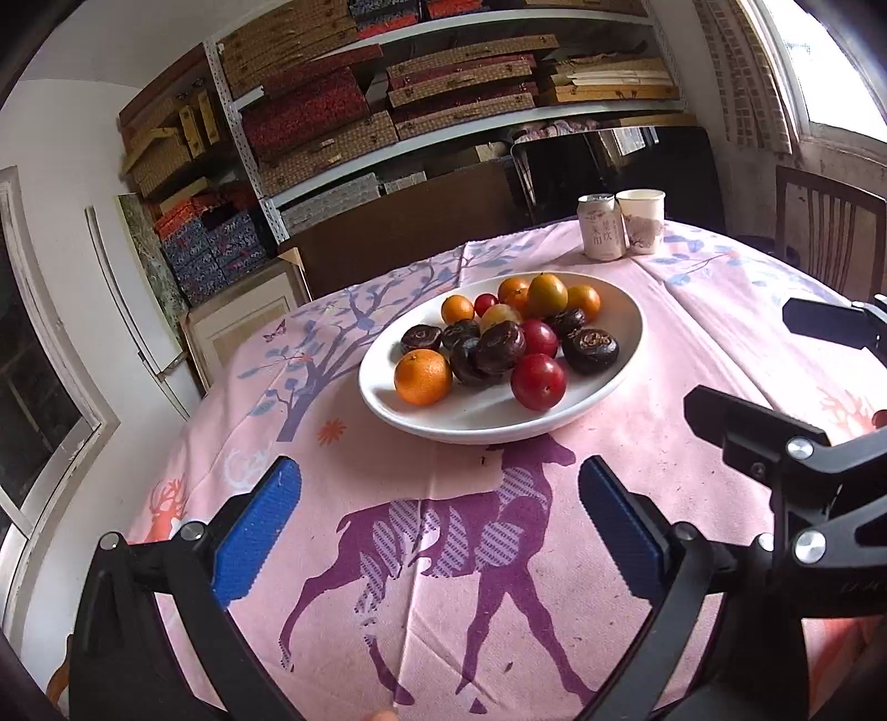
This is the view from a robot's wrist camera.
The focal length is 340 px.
The orange at column 423, row 376 width? [centimetres]
I'd estimate 4.5cm.

Let me check the distance from the orange at column 423, row 376 to the paper cup at column 642, row 206. [centimetres]
My estimate is 37.2cm.

distance camera the white plate
[centimetres]
Roughly 25.2cm.

Work out whether the paper cup at column 642, row 206 or the orange at column 423, row 376 is the more distant one.
That's the paper cup.

